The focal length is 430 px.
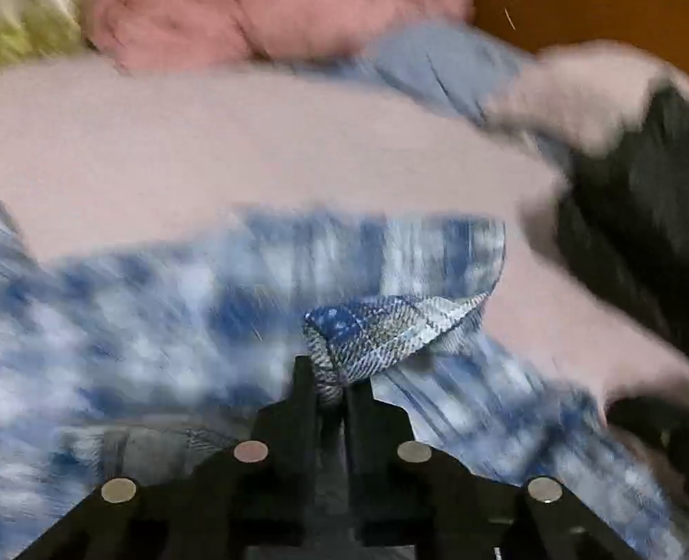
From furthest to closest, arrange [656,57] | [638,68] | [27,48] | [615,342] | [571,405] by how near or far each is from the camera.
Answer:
[27,48] → [656,57] → [638,68] → [615,342] → [571,405]

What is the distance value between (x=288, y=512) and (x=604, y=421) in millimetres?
199

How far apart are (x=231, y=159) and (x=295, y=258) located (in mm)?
239

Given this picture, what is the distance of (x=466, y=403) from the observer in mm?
190

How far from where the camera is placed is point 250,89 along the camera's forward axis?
627mm

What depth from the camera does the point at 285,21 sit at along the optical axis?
663mm

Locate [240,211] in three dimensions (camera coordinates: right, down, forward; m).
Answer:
(-0.085, -0.056, 0.341)

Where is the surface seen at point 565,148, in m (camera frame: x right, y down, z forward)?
(0.282, -0.162, 0.471)

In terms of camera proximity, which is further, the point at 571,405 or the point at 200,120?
the point at 200,120

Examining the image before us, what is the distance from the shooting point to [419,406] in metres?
0.181

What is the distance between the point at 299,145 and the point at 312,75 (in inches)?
13.73

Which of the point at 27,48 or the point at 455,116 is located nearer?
the point at 455,116

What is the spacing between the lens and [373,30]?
683 mm

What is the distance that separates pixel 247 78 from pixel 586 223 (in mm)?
618

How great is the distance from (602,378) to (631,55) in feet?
1.999

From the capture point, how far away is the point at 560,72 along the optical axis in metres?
0.453

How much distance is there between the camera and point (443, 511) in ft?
0.216

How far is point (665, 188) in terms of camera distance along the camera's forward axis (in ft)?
0.761

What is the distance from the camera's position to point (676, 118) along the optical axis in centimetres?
26.2

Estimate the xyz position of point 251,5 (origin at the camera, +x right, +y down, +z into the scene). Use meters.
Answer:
(-0.178, -0.537, 0.698)

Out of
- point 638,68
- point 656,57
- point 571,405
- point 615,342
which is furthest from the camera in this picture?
point 656,57

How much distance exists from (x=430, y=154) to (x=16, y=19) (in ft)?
3.438

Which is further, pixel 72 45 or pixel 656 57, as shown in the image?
pixel 72 45
